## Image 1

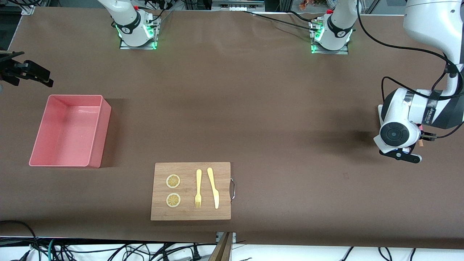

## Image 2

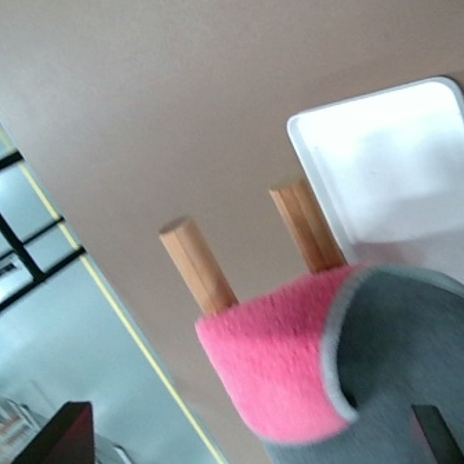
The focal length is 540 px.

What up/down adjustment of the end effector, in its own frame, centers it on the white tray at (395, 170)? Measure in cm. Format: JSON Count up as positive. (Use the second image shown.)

{"up_cm": 7.3}

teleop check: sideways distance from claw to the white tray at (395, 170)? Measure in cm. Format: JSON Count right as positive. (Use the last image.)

{"right_cm": 6.5}

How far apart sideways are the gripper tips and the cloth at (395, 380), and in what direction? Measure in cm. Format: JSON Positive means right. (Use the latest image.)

{"right_cm": 5.3}

